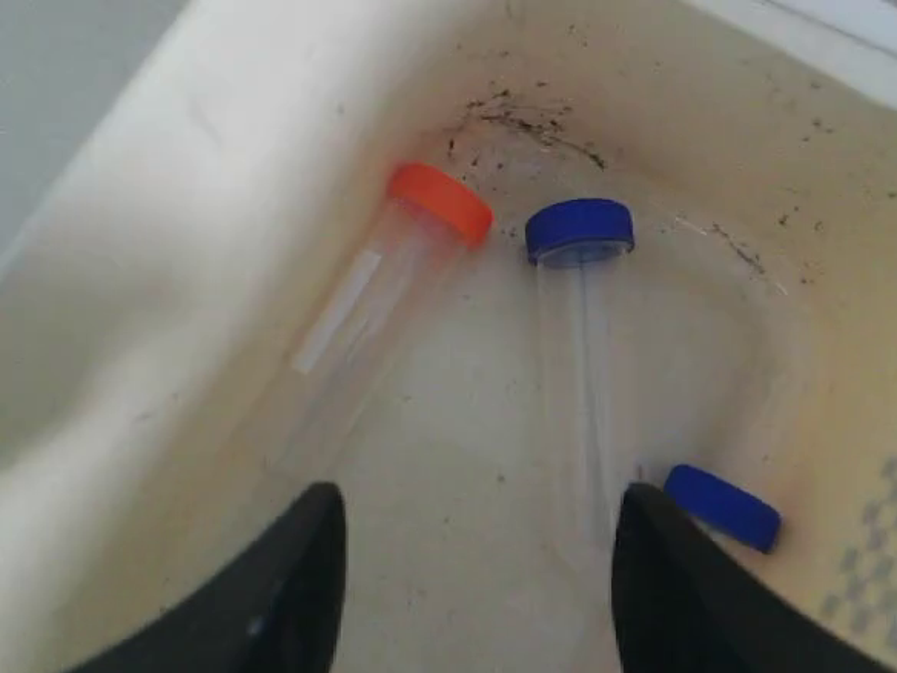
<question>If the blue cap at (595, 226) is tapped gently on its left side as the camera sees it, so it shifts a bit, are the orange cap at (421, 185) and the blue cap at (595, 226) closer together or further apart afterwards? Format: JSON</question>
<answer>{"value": "further apart"}</answer>
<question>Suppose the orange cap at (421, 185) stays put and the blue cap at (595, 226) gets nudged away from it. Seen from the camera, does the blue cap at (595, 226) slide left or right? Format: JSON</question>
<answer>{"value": "right"}</answer>
